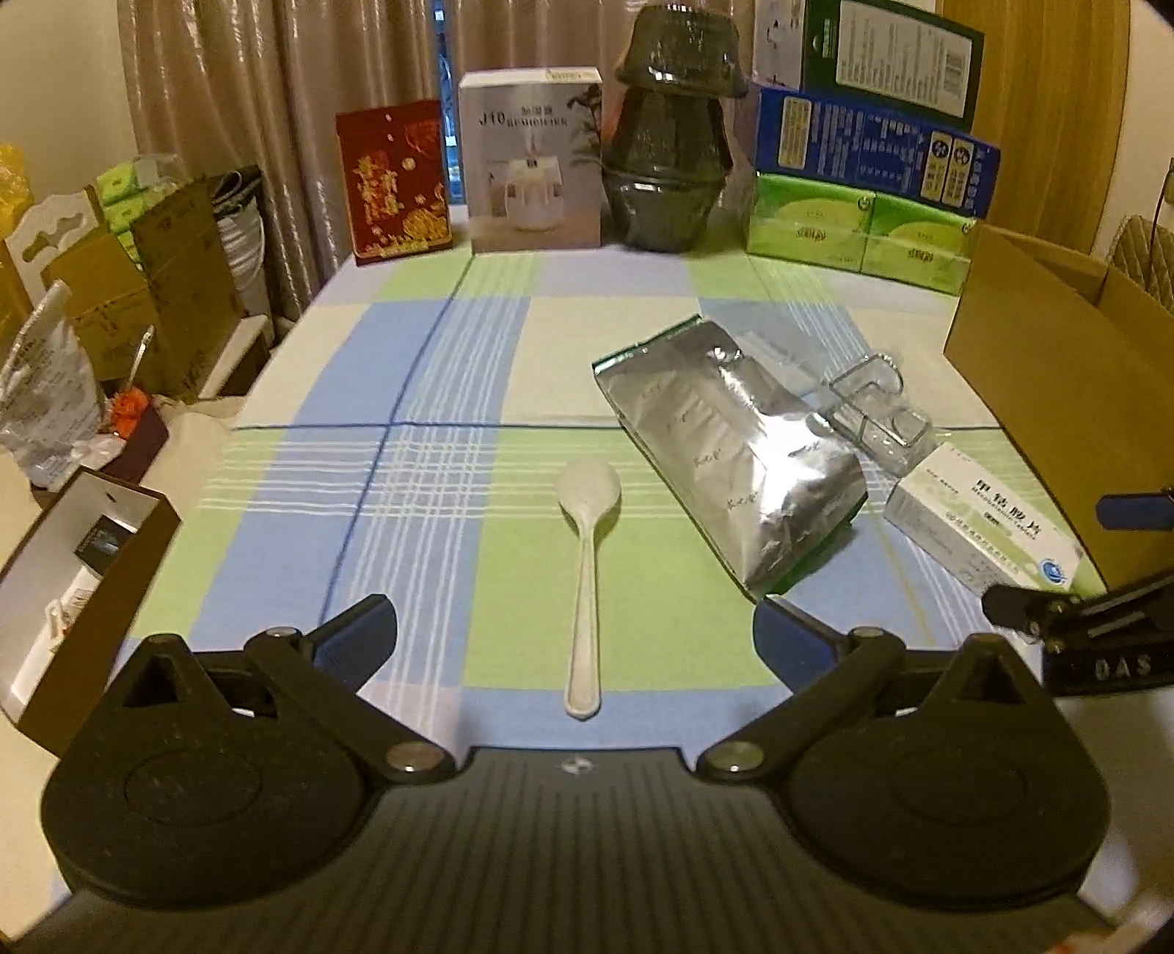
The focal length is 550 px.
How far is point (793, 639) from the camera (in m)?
0.111
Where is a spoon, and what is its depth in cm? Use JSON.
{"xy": [588, 485], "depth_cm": 29.4}
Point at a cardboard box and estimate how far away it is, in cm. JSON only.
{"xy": [1021, 329], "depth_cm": 29.5}
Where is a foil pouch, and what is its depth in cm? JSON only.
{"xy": [760, 472], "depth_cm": 25.0}
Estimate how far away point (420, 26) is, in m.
1.016
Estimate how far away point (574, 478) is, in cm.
29.9
